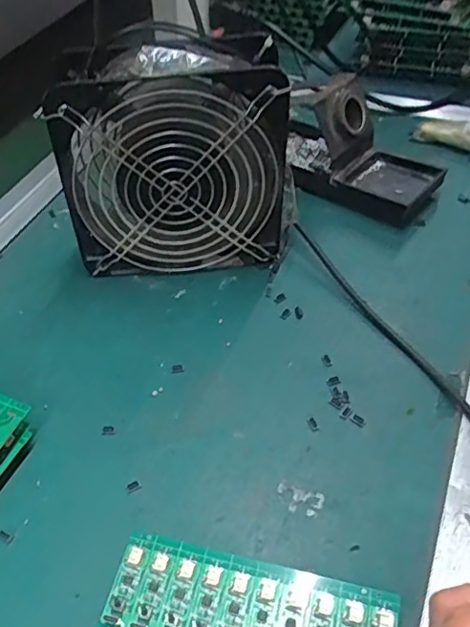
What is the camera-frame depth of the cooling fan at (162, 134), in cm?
40.7
